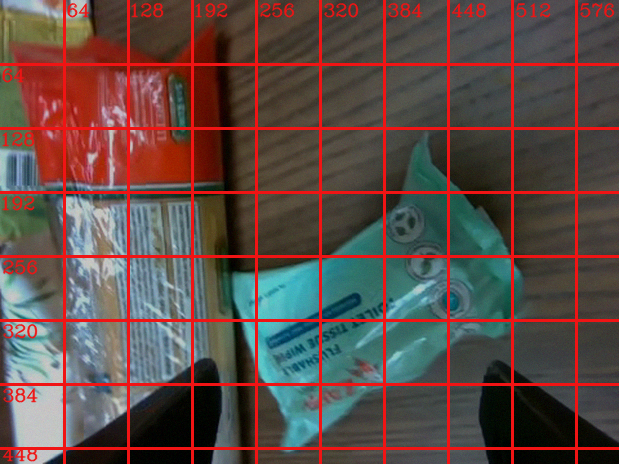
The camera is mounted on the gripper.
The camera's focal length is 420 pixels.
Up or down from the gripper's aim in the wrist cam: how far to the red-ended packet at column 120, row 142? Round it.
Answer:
up 4 cm
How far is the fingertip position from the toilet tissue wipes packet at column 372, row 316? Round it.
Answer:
roughly 5 cm
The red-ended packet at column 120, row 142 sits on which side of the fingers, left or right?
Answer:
left
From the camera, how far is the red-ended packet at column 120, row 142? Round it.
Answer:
roughly 16 cm
